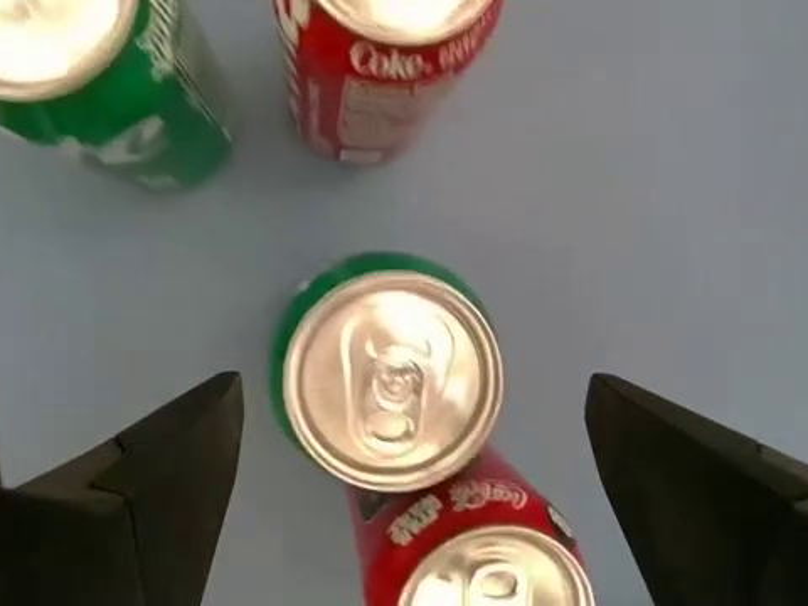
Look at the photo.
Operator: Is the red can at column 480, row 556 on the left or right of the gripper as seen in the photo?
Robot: Right.
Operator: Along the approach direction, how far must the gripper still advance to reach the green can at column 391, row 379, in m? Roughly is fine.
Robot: Approx. 0.02m.
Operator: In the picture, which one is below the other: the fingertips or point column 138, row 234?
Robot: The fingertips.
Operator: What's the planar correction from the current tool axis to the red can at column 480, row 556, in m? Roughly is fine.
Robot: Right 0.02m and down 0.05m.
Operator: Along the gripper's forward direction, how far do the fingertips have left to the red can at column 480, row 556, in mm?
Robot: Approx. 12mm.
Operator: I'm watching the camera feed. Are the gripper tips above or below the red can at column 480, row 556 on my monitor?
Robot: Above.
